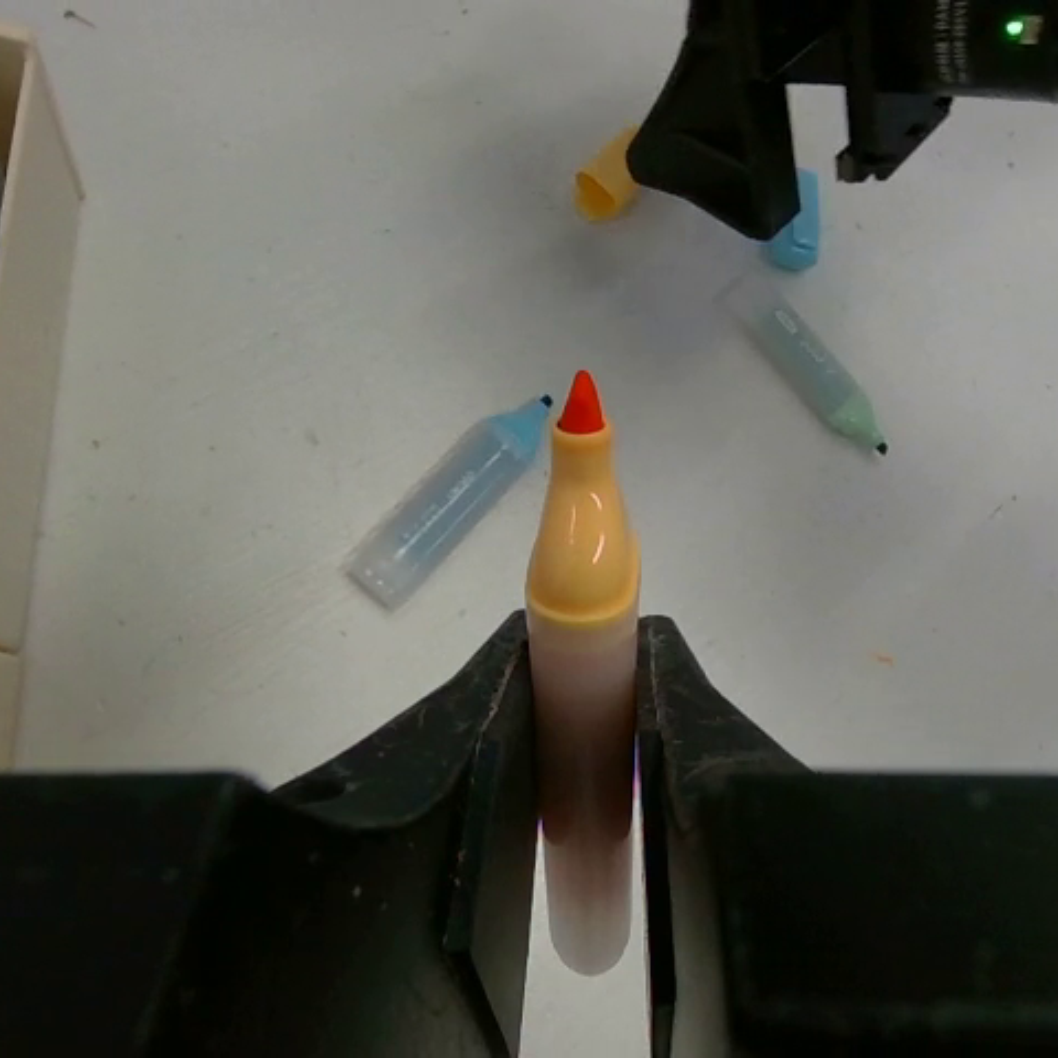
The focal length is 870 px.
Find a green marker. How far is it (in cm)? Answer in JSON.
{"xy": [810, 373], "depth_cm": 39.3}
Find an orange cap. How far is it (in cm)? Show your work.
Location: (605, 181)
Edges: (606, 144), (606, 219)
Span in the image = 219 - 144 = 75 px
Real span: about 3.1 cm
Distance = focal length * real span / span in the image = 870 * 3.1 / 75 = 36.0 cm
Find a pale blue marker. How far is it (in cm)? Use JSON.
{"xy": [450, 503], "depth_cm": 31.9}
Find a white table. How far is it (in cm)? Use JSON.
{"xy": [1039, 662], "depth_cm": 42.1}
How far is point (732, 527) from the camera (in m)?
0.374
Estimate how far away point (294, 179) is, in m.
0.335
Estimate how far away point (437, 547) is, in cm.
31.8
